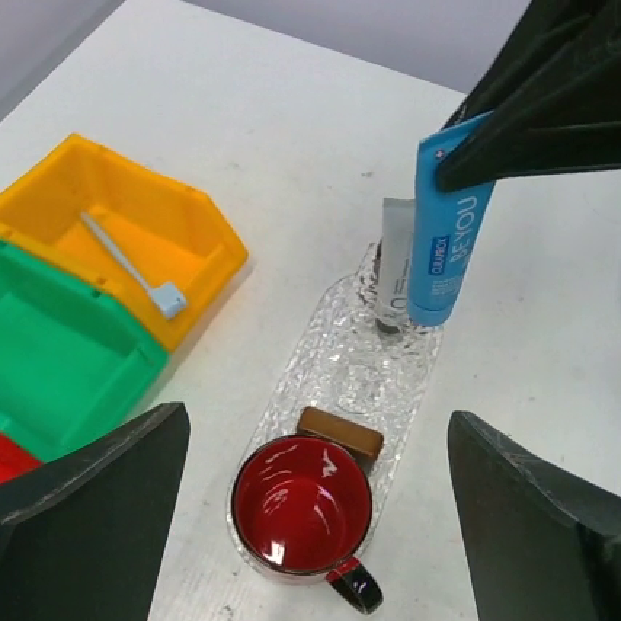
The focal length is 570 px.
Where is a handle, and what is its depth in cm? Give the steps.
Pixel: (352, 581)
Edge pixels: (339, 566), (375, 608)
Size in pixels = √((375 - 339)² + (608 - 566)²) = 55 px
Physical size ≈ 3.4 cm
Distance from the camera = focal length × physical size / size in pixels = 570 × 3.4 / 55 = 35.2 cm
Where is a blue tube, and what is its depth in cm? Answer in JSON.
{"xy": [448, 218], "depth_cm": 24.9}
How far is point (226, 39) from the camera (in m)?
0.698
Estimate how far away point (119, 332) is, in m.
0.443
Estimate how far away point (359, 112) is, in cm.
65.9
